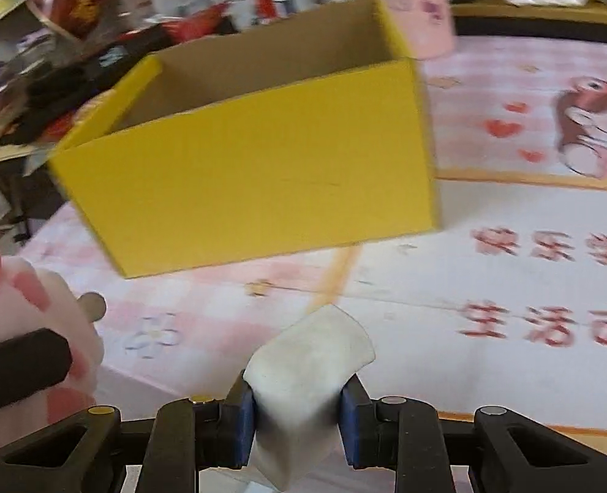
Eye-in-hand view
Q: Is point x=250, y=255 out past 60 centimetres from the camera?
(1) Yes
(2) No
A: 2
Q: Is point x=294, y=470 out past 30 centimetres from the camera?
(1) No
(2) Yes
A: 1
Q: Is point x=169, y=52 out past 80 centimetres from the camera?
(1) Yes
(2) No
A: 2
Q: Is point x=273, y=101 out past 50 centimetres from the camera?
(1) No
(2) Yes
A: 1
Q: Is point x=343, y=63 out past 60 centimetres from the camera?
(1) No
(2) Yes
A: 1
